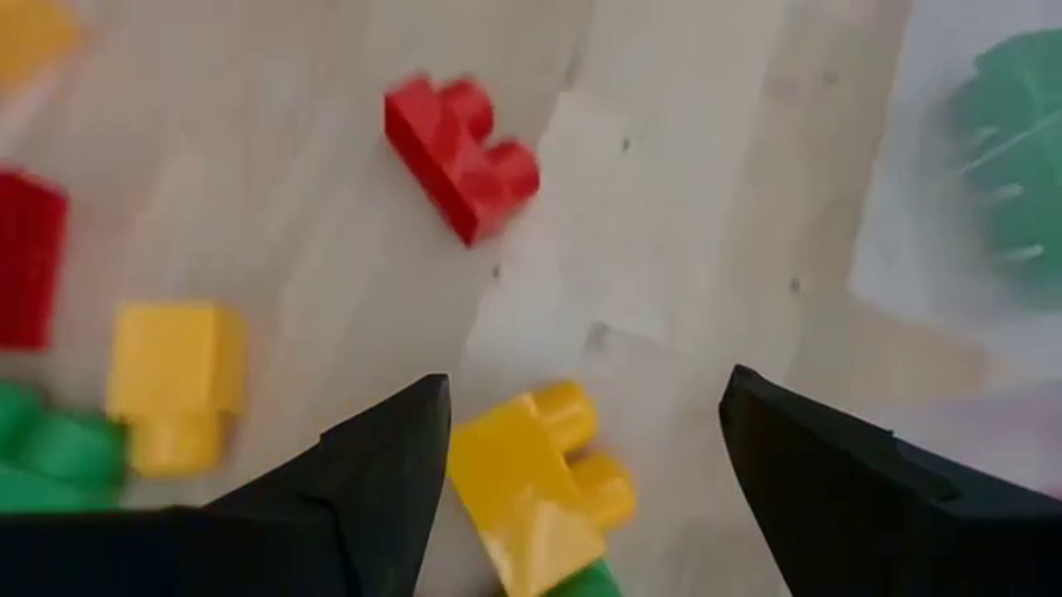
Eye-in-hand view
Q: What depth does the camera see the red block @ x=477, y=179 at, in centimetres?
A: 20.5cm
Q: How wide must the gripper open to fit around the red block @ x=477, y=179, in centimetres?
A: 3.7cm
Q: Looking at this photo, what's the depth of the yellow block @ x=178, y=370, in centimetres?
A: 17.6cm
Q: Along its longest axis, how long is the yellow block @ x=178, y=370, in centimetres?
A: 5.8cm
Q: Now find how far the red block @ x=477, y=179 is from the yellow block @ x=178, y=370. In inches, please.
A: 4.8in
